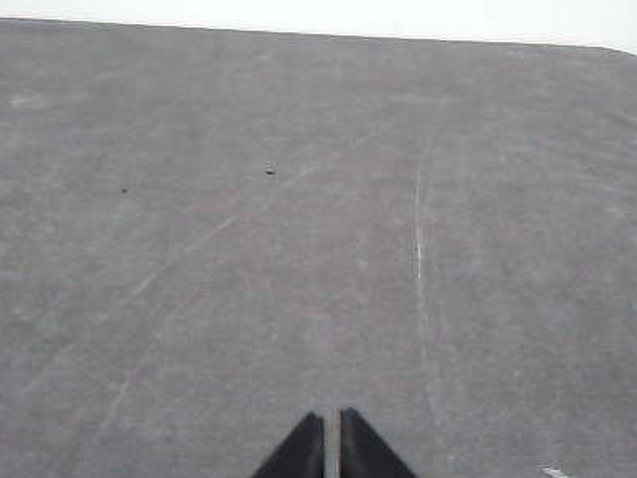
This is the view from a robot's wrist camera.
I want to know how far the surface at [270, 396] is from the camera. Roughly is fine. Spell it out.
Twenty-nine centimetres
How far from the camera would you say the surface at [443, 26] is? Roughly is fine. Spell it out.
Seventy-one centimetres
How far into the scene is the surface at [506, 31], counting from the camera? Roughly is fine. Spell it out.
Seventy-one centimetres
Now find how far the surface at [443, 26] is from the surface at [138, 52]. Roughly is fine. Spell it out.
Twenty-nine centimetres
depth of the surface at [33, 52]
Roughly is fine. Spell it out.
Sixty centimetres
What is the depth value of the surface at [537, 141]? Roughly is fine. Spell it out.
Fifty-three centimetres
